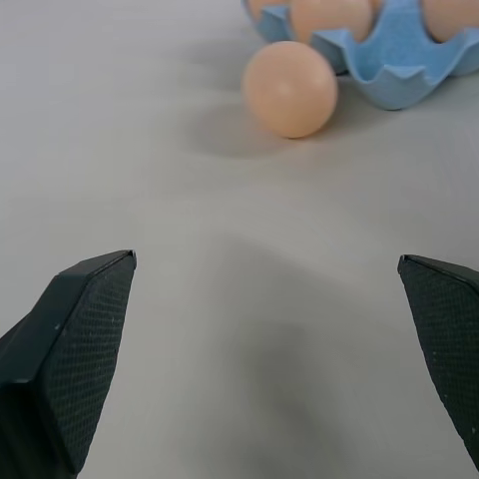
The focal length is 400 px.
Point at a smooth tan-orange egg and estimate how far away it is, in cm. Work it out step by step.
Position in the image: (290, 85)
Edge pixels: (262, 123), (318, 53)
Size in the image = sqrt((318 - 262)^2 + (123 - 53)^2) = 90 px
Real size ≈ 3.9 cm
Distance from the camera = focal length * real size / size in the image = 400 * 3.9 / 90 = 17.3 cm
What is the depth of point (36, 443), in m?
0.06
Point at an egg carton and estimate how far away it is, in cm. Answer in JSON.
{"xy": [398, 65], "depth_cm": 19.2}
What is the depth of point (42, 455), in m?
0.06
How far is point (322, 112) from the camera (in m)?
0.17
